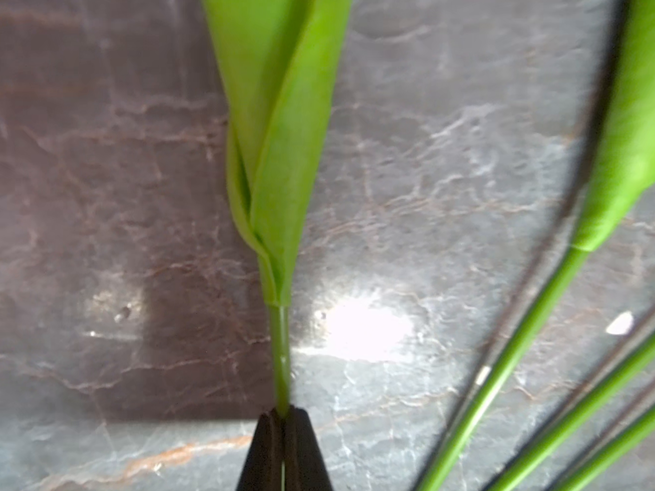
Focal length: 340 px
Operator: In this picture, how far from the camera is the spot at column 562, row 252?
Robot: 10.9 centimetres
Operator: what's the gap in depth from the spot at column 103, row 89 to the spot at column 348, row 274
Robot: 2.9 centimetres
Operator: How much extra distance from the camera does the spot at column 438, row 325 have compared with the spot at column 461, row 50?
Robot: 2.5 centimetres
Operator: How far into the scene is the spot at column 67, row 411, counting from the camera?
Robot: 8.4 centimetres
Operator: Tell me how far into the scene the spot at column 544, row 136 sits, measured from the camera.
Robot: 9.5 centimetres
